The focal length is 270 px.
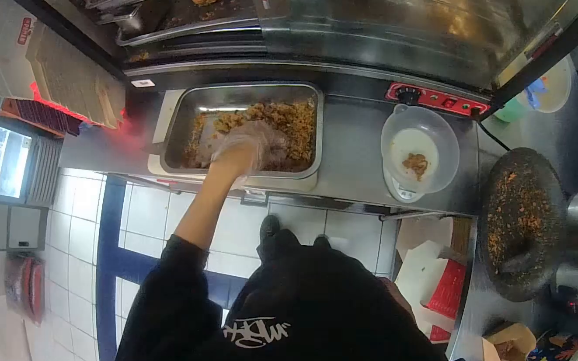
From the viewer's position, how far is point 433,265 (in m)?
0.867

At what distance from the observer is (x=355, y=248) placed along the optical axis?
131.6 cm

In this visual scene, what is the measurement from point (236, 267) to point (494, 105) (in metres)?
1.448

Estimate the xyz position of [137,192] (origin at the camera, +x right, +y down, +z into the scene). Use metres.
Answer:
(-0.925, 0.064, 1.463)

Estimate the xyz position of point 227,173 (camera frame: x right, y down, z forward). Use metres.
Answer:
(-0.092, -0.011, 0.402)

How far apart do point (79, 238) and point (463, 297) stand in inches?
83.97

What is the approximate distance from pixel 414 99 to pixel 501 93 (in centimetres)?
20.9

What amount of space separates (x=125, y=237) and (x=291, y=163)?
4.571ft

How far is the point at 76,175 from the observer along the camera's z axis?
143.7cm

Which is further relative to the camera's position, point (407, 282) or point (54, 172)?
point (54, 172)

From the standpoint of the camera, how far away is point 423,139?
19.81 inches

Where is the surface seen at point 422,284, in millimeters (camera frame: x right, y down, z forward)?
(498, 374, 851)

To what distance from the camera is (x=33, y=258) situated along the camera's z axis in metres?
1.389

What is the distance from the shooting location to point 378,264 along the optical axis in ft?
4.215

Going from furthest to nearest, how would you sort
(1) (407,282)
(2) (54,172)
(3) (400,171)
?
1. (2) (54,172)
2. (1) (407,282)
3. (3) (400,171)

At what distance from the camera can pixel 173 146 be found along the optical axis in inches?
19.79

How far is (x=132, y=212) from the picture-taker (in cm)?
145.5

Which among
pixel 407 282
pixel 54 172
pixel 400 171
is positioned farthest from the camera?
pixel 54 172

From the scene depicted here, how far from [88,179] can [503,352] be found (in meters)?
2.209

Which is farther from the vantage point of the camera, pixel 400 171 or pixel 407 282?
pixel 407 282

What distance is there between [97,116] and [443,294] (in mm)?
1081

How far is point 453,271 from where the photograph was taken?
0.733 meters
